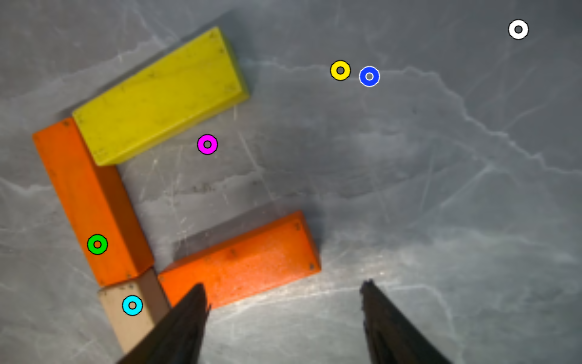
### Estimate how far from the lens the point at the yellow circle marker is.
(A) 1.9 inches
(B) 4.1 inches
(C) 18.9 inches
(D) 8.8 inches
B

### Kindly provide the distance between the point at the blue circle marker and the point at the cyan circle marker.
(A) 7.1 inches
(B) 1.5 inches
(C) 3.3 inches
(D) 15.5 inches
A

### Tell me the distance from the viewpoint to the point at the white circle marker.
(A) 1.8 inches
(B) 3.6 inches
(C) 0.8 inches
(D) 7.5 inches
B

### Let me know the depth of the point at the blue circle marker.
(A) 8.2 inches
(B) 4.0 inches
B

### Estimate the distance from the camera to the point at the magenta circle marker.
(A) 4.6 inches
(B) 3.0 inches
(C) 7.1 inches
A

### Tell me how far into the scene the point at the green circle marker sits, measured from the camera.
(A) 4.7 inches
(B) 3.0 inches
A

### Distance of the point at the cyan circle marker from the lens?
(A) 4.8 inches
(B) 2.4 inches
A

